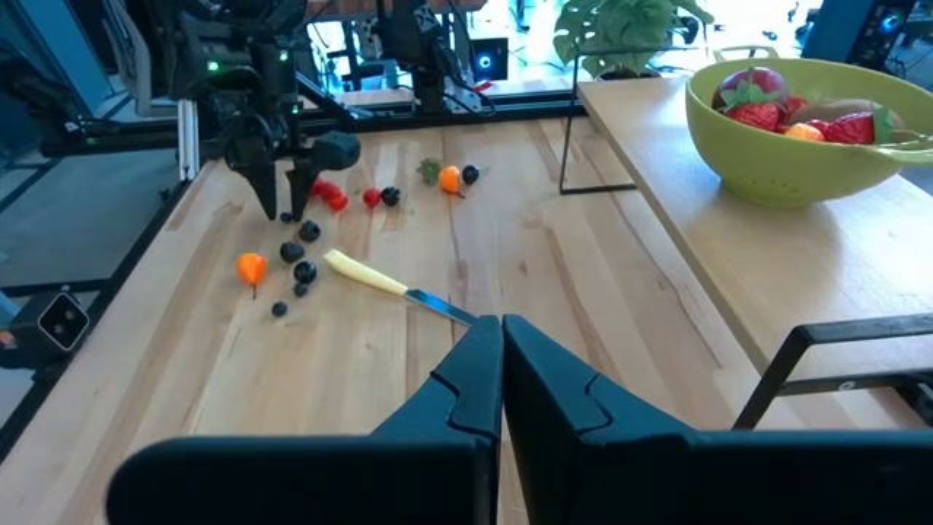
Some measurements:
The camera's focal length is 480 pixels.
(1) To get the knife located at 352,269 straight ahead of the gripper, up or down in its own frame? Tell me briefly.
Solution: It's down.
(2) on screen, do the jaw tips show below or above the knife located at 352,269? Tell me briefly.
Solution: In the photo, the jaw tips are below the knife located at 352,269.
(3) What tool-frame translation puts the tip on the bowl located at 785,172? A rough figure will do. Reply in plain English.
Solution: About 18 cm to the right, 1 cm up and 19 cm forward.
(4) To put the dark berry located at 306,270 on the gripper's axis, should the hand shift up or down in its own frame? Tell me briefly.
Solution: Shift down.
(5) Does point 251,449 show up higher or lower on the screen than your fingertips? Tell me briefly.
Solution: Point 251,449 is lower in the 2D image.
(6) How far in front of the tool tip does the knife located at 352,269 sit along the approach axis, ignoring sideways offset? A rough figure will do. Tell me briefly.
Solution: Roughly 38 cm ahead of the tips.
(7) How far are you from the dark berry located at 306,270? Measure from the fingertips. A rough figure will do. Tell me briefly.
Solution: About 43 cm from the dark berry located at 306,270.
